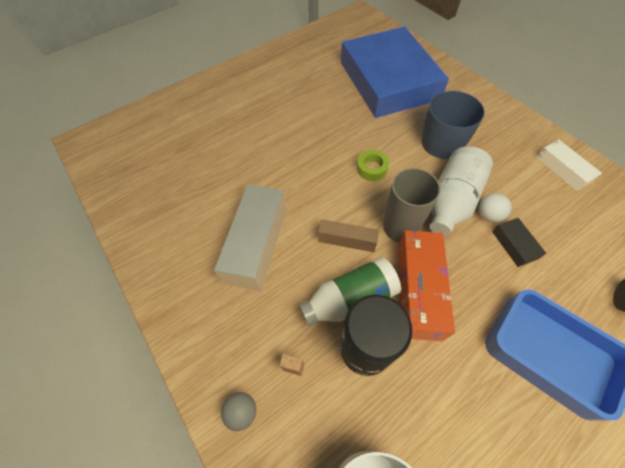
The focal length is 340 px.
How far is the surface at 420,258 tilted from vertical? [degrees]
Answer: 90
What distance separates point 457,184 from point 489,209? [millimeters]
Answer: 64
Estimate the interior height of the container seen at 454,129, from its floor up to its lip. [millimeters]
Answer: 72
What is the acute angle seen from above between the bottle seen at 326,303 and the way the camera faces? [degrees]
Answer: 68
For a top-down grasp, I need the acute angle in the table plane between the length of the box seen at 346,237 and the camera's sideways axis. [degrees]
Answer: 13
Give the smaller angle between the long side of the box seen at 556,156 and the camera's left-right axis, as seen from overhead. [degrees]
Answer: 60
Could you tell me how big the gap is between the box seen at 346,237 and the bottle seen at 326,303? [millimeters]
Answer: 22
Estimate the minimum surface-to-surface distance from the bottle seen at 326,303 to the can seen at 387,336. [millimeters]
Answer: 7
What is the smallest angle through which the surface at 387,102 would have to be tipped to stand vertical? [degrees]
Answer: 0
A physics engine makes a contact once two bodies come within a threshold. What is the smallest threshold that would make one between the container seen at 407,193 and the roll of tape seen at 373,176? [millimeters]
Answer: 67
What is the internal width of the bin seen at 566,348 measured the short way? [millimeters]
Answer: 82
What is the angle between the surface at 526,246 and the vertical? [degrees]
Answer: 90
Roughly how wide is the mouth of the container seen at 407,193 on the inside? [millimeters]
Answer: 56
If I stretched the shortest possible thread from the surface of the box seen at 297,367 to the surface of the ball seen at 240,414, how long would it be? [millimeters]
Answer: 45
